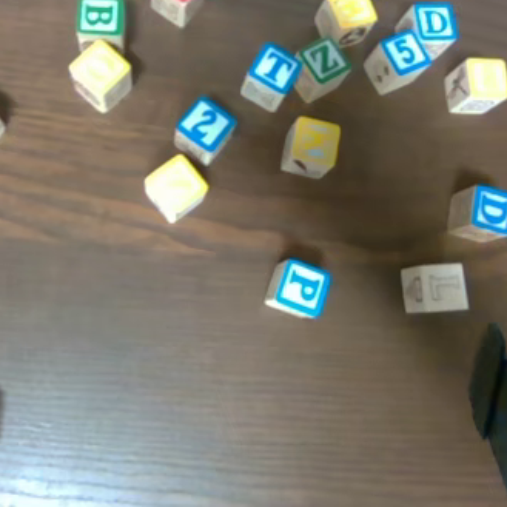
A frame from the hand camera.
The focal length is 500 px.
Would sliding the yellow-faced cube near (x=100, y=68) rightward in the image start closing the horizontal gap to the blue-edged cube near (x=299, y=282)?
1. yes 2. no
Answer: 1.
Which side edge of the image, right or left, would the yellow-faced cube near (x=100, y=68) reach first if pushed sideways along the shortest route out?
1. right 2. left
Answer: 2.
